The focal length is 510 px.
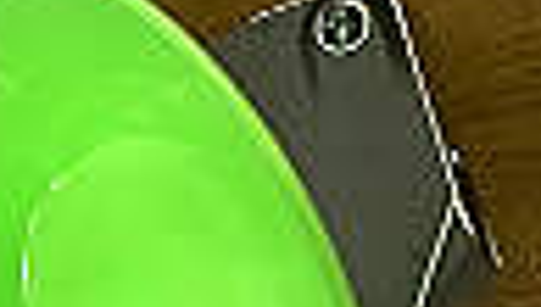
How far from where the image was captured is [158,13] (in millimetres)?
128

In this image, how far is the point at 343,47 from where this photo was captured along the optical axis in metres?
0.494

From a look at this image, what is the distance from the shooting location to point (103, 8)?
134mm

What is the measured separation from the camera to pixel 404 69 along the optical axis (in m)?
0.473

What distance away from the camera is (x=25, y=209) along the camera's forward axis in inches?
6.90

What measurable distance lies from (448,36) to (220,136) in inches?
26.38

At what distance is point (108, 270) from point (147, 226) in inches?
0.83

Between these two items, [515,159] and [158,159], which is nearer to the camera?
[158,159]

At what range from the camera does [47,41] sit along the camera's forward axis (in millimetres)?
152

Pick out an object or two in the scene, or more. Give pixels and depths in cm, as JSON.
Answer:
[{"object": "green bowl", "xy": [19, 231], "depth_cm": 17.6}]

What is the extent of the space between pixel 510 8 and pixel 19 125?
2.325 ft

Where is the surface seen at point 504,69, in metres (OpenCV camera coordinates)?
(0.326, -0.116, 0.727)

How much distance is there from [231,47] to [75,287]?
420 millimetres

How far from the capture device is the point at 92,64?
0.503 feet

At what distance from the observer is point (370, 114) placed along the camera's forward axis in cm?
47.4

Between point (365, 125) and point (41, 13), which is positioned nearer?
point (41, 13)

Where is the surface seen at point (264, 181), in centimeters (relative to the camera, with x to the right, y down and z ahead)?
(-0.1, 0.7, 12.5)
